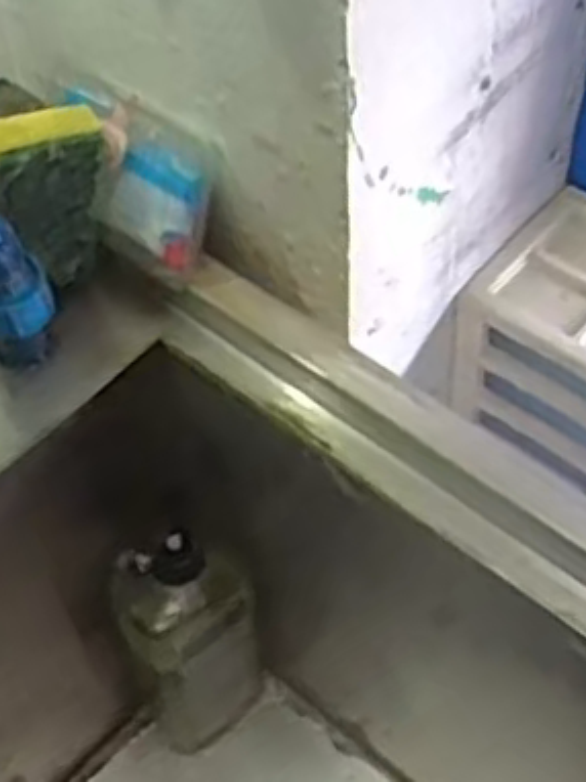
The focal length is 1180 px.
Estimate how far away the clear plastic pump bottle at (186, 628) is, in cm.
85.8
